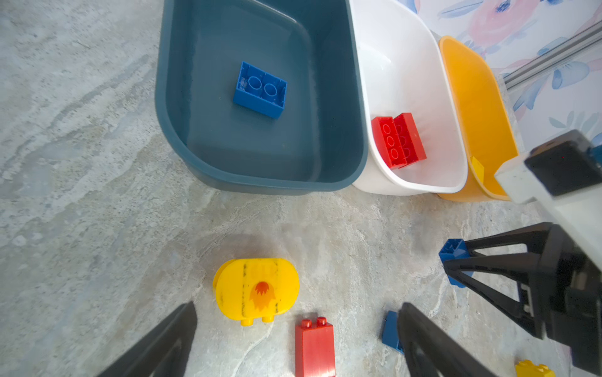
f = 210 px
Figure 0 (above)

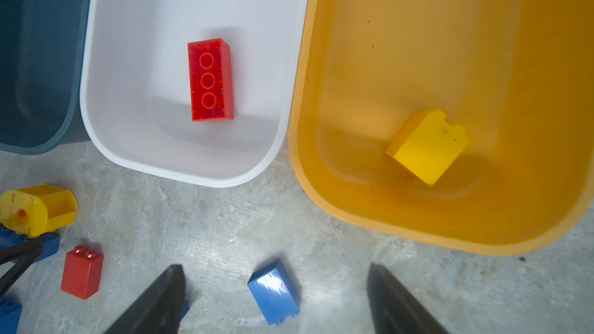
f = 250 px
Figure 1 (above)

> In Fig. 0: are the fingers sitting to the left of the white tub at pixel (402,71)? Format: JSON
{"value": true}
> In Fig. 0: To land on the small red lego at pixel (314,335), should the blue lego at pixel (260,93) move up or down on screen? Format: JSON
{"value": "down"}
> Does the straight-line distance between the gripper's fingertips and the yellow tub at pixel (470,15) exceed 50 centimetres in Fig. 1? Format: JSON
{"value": false}
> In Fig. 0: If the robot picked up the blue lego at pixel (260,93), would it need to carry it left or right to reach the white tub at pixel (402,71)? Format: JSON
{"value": "right"}
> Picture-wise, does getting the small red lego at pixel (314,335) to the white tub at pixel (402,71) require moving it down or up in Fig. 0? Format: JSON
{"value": "up"}
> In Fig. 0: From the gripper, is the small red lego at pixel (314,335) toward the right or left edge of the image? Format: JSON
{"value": "right"}
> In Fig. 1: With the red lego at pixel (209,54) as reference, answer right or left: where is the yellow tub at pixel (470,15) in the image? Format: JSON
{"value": "right"}
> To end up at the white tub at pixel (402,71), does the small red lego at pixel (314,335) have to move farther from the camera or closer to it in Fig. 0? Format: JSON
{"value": "farther"}
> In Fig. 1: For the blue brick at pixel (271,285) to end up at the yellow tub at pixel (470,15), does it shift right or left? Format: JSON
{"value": "right"}
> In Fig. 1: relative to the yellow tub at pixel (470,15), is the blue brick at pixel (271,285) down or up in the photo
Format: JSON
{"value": "down"}
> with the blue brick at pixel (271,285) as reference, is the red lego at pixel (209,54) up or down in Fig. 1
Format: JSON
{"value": "up"}
